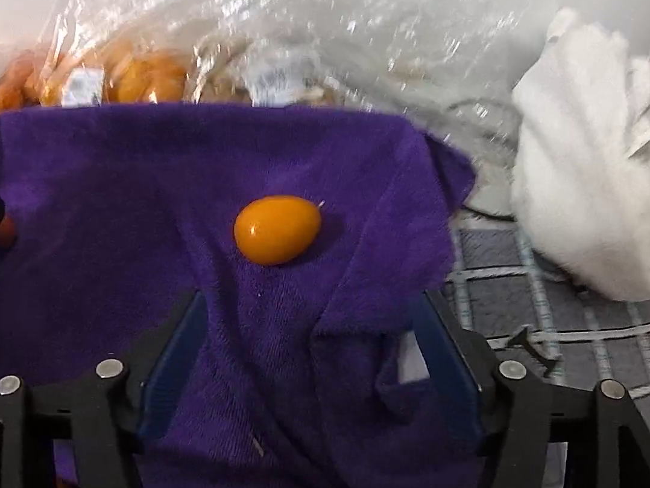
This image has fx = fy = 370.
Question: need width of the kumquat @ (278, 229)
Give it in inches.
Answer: Just about 1.6 in.

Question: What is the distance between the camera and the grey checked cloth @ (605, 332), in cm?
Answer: Around 14.9 cm.

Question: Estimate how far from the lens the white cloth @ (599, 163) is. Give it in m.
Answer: Maybe 0.149 m.

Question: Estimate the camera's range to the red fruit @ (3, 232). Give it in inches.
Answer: The red fruit @ (3, 232) sits about 6.7 in away.

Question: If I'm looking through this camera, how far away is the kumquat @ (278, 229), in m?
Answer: Close to 0.168 m.

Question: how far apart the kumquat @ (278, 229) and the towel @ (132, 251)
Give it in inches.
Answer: It's about 3.3 in.

